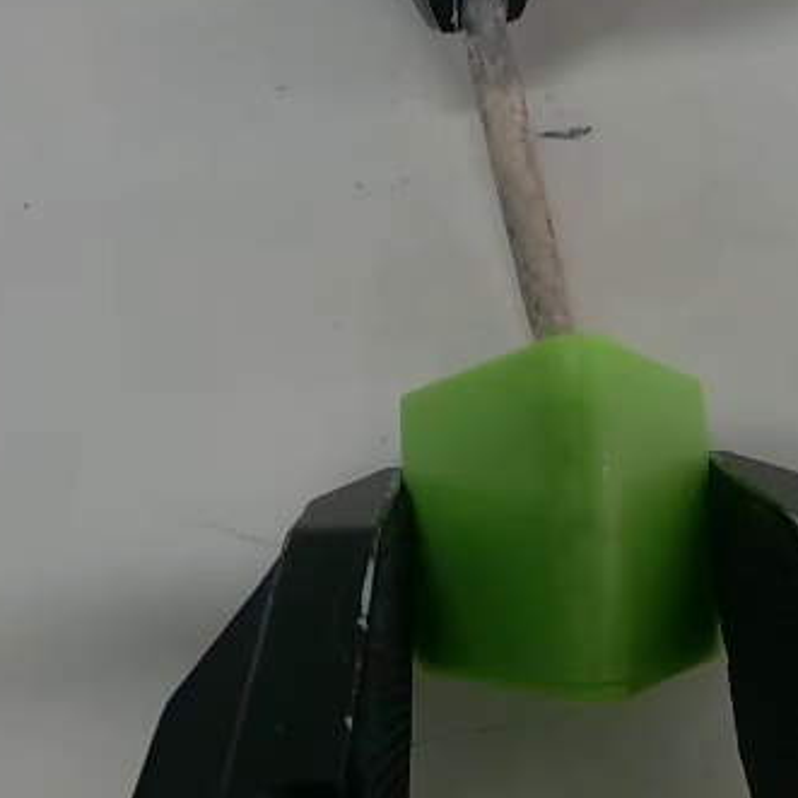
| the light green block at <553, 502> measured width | 3 centimetres. |
